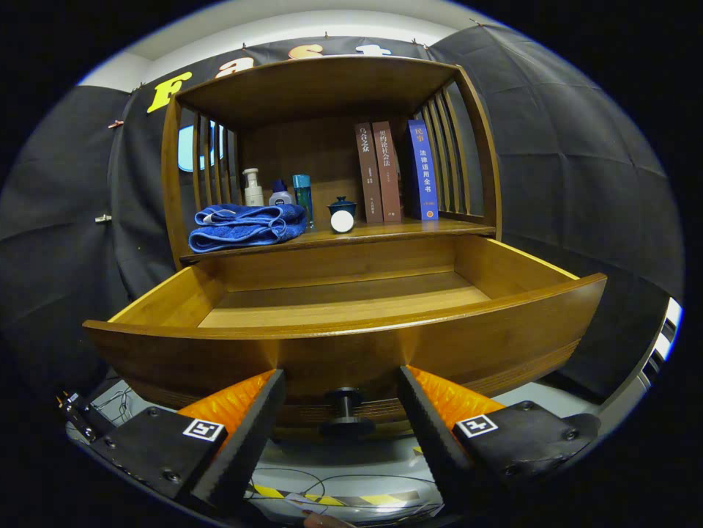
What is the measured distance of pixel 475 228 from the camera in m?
0.348

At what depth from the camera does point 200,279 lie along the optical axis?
0.369m

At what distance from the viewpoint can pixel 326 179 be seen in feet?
2.142

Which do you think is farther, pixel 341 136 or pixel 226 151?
pixel 341 136

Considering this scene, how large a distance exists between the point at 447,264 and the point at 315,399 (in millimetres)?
414

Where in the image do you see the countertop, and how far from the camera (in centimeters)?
(393,232), 36.1 centimeters

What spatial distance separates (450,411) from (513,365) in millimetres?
109

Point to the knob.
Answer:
(346, 414)

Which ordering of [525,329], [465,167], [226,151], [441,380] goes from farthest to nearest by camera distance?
[226,151], [465,167], [525,329], [441,380]

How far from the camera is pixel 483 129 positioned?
0.979 feet

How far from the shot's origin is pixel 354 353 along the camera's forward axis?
0.412ft

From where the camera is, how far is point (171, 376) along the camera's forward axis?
12.4 cm

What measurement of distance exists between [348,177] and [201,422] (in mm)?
695

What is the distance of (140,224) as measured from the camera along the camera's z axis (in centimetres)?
87.5

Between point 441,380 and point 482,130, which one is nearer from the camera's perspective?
point 441,380

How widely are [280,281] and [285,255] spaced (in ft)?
0.206

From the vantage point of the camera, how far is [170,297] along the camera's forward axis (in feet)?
0.920

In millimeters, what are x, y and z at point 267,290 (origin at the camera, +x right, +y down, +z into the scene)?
(-170, 61, 463)

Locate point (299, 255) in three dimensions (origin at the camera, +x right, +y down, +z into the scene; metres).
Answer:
(-0.098, -0.019, 0.450)
